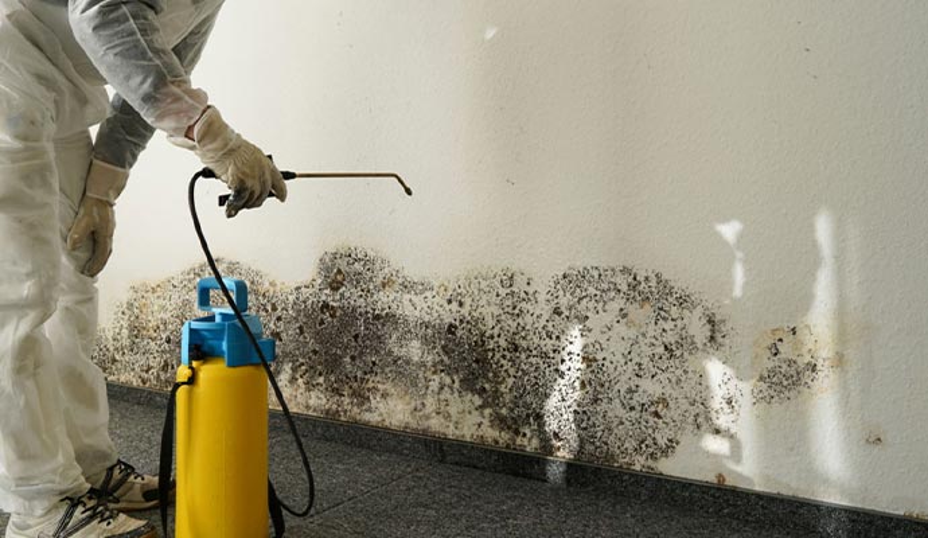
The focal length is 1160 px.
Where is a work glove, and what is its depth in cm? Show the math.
Location: (97, 214)
Endpoints: (86, 275), (106, 164)
Apparent span = √((106 - 86)² + (275 - 164)²) = 113 px
Actual span ≈ 23.6 cm
Depth = focal length · actual span / apparent span = 1160 · 23.6 / 113 = 242.3 cm
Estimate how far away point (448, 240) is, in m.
2.815
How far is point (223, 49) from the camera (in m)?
3.149
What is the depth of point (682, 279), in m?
2.525
